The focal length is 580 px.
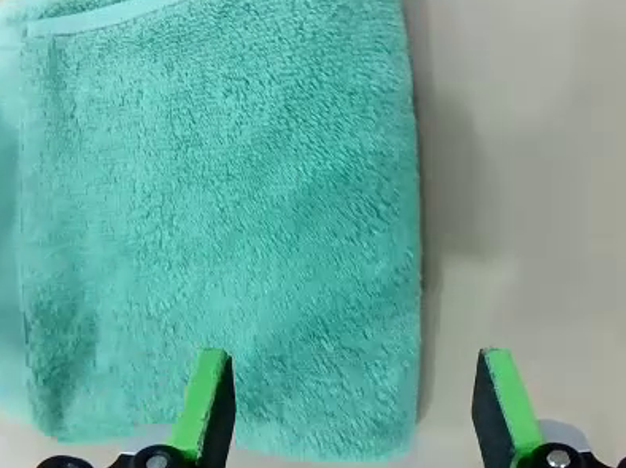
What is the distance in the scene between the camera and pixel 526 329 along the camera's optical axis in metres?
0.17

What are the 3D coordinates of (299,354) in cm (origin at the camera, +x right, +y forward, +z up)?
(-0.4, 17.7, -3.8)

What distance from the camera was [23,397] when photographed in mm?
194

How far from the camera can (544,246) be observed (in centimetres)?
16.8

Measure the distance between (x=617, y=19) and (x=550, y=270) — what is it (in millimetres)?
80

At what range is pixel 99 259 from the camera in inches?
7.73

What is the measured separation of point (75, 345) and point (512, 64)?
6.89 inches

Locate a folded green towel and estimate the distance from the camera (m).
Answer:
(202,161), 0.180 m

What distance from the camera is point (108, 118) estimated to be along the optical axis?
0.19 meters

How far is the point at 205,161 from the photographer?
17.9cm

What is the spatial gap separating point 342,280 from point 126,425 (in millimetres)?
97

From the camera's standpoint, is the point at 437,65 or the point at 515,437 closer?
the point at 515,437

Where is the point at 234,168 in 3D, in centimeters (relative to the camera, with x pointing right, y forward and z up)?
(-2.4, 17.6, 2.0)

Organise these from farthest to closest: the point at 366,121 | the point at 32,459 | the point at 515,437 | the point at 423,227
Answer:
the point at 32,459 → the point at 423,227 → the point at 366,121 → the point at 515,437

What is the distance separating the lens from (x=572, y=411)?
17.5cm

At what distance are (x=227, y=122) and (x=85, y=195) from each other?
0.213 feet

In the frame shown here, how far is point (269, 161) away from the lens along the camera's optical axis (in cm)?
17.0

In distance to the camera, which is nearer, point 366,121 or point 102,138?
point 366,121
